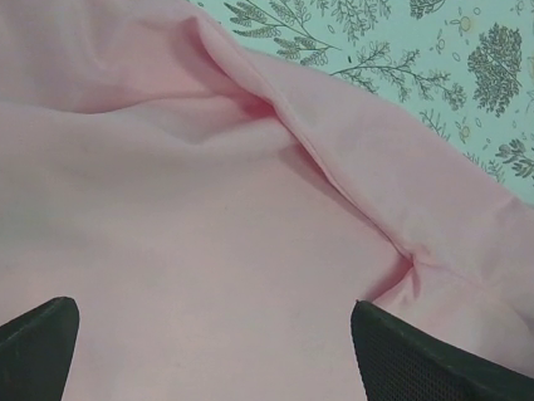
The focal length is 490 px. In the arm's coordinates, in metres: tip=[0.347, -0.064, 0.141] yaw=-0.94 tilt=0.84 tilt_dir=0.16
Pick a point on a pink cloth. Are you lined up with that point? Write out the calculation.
Pink cloth: pixel (42, 135)
Where the gripper would land, going straight down: (108, 255)
Gap right in the image: about -0.033 m
Gap up in the image: about 0.058 m
Image right, in the arm's axes = (cos(yaw), sin(yaw)) = (cos(-0.94), sin(-0.94)) = (0.590, -0.808)
Image up, in the arm's axes = (-sin(yaw), cos(yaw)) = (0.808, 0.590)
Move = gap right * image right + gap up * image up = -0.033 * (0.590, -0.808) + 0.058 * (0.808, 0.590) = (0.027, 0.061) m
Goal = tip + move = (0.347, -0.064) + (0.027, 0.061) = (0.374, -0.003) m
Length of the move = sqrt(0.027^2 + 0.061^2) = 0.067 m
Lined up (within 0.02 m)? 0.067 >= 0.02, so no
